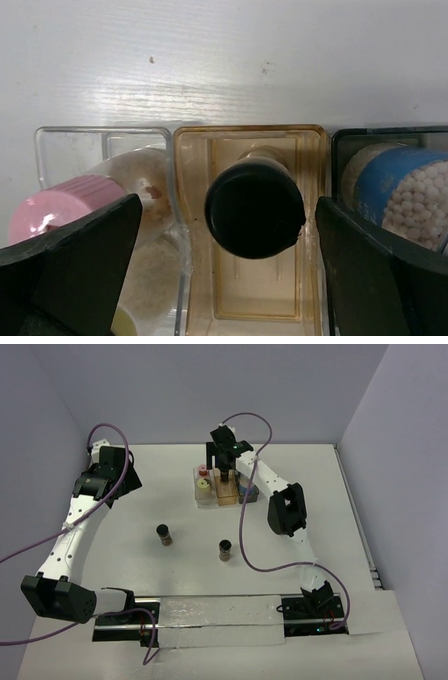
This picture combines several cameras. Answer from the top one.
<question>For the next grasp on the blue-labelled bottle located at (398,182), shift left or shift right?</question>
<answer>right</answer>
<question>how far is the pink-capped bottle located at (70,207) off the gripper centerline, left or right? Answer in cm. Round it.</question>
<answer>left: 6 cm</answer>
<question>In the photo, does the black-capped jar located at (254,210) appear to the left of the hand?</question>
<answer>no</answer>
